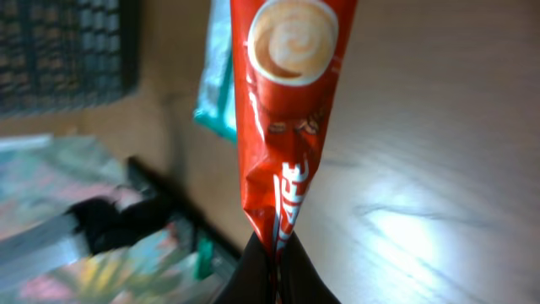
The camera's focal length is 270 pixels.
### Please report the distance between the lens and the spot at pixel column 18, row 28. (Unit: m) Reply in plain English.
Measured from the camera, the spot at pixel column 18, row 28 is 0.41 m away.

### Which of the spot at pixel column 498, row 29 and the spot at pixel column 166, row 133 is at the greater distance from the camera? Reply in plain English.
In this photo, of the spot at pixel column 498, row 29 and the spot at pixel column 166, row 133, the more distant one is the spot at pixel column 166, row 133.

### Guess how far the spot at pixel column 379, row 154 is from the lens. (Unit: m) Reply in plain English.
Judging by eye, the spot at pixel column 379, row 154 is 0.25 m from the camera.

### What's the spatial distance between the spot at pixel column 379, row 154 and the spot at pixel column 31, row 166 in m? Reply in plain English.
Straight-line distance, the spot at pixel column 379, row 154 to the spot at pixel column 31, row 166: 1.06 m.

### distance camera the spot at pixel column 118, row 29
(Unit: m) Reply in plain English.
The camera sees the spot at pixel column 118, row 29 at a depth of 0.51 m.

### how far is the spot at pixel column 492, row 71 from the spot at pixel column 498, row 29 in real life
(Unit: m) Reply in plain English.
distance from the spot at pixel column 498, row 29 to the spot at pixel column 492, row 71 is roughly 0.03 m

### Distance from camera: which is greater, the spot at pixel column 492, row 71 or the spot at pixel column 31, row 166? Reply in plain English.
Checking the spot at pixel column 492, row 71 against the spot at pixel column 31, row 166, the farther from the camera turns out to be the spot at pixel column 31, row 166.

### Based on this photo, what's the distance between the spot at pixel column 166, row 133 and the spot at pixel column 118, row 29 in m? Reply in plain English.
As the crow flies, the spot at pixel column 166, row 133 to the spot at pixel column 118, row 29 is 0.21 m.

